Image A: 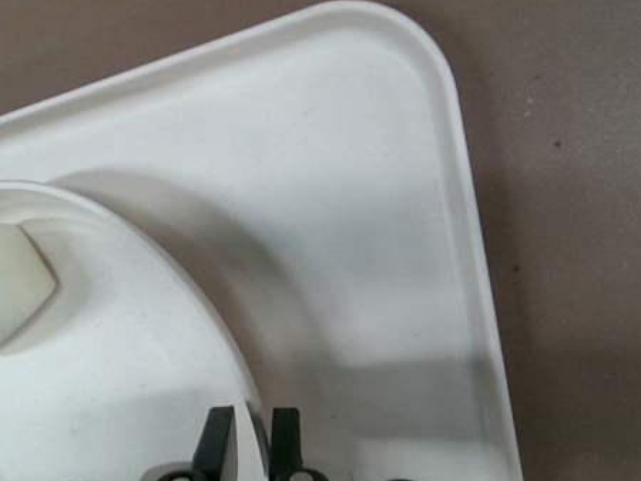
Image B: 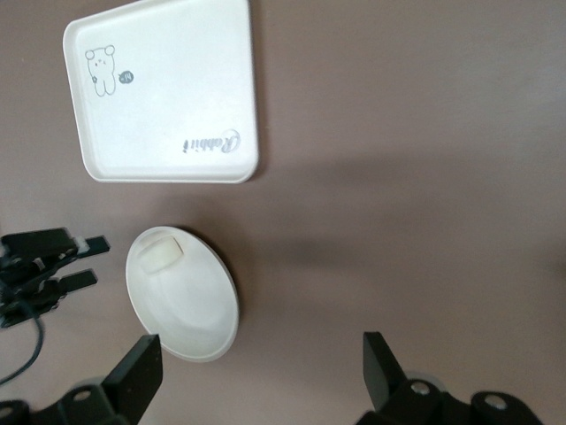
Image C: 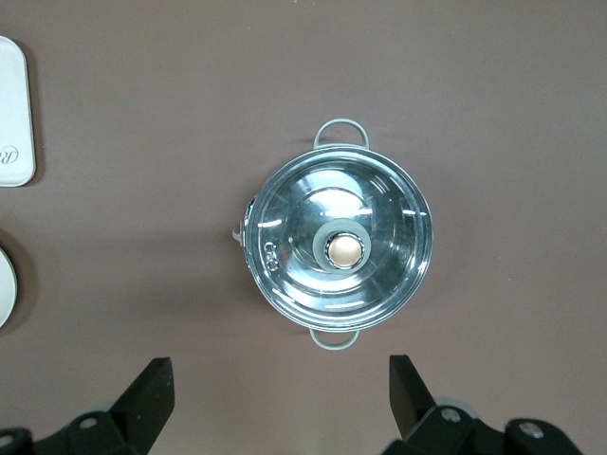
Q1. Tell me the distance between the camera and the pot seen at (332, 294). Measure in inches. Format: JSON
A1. {"value_in": 21.0}

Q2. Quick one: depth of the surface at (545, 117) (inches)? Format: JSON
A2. {"value_in": 23.1}

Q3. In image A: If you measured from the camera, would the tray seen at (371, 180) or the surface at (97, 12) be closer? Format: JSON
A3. {"value": "tray seen at (371, 180)"}

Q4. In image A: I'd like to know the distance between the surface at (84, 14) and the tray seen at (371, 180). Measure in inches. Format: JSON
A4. {"value_in": 5.1}

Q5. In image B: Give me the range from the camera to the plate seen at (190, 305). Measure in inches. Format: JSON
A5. {"value_in": 19.6}

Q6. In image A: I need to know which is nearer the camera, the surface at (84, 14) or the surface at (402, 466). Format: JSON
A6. {"value": "surface at (402, 466)"}

